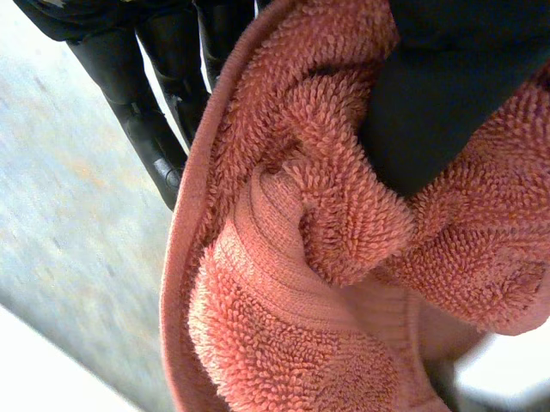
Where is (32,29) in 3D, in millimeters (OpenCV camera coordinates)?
(-400, -295, 550)

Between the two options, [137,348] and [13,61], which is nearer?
[137,348]

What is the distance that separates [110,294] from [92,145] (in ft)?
0.748

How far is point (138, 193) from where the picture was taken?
19.69 inches

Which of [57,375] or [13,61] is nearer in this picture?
[57,375]

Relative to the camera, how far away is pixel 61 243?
0.491 metres

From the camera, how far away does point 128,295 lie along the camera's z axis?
478mm

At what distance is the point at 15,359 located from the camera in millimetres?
450

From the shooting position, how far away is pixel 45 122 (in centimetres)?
52.3

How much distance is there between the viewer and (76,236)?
1.616 ft

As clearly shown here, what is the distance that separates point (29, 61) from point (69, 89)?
0.284 feet

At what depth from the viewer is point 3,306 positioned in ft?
1.573

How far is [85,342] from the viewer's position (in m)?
0.470

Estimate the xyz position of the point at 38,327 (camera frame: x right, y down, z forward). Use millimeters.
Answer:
(-337, 169, 474)

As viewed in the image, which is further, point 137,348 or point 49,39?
point 49,39

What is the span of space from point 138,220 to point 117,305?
124 mm

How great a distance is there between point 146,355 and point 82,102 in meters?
0.397

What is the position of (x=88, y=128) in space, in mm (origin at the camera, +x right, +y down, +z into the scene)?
(-291, -125, 519)

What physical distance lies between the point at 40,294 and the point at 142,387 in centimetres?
19.8

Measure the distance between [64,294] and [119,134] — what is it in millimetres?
249

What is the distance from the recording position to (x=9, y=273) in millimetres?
487
